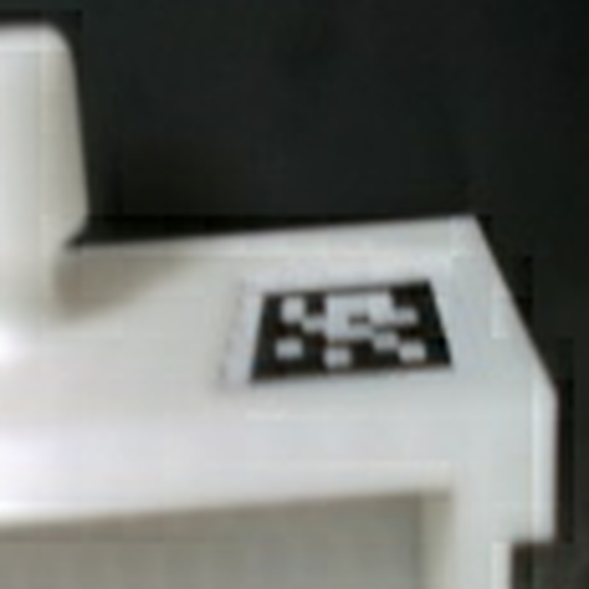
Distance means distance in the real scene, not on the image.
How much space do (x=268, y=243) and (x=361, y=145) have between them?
0.048 ft

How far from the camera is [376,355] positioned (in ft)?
0.257

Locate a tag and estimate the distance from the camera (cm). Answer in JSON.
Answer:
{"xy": [355, 325], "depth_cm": 8.5}

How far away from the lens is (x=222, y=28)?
4.29 inches

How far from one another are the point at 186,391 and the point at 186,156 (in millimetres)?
39

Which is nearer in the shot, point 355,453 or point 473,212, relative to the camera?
point 355,453

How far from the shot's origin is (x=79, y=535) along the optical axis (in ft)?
0.393

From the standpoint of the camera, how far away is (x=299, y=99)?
11.0cm

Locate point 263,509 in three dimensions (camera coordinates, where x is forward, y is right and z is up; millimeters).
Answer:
(118, -5, -18)

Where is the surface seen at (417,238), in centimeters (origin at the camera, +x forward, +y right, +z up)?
(10.7, 1.6, 0.4)

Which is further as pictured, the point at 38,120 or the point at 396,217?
the point at 396,217

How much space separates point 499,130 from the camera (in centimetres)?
10.9

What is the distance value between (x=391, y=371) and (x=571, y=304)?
0.048 meters

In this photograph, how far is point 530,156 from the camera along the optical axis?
110 millimetres

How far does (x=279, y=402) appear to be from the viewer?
0.073 m

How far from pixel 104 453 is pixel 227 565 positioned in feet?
0.164

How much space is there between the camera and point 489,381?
71 millimetres
